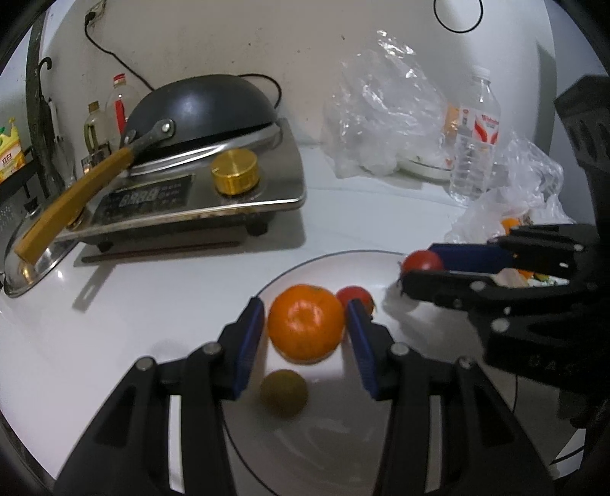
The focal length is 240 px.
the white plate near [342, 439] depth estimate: 3.6 inches.
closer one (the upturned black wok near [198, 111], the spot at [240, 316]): The spot at [240, 316].
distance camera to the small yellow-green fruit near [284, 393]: 3.8 inches.
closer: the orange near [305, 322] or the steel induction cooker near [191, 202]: The orange.
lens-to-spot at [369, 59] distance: 10.2 inches.
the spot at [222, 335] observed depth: 3.4 inches.
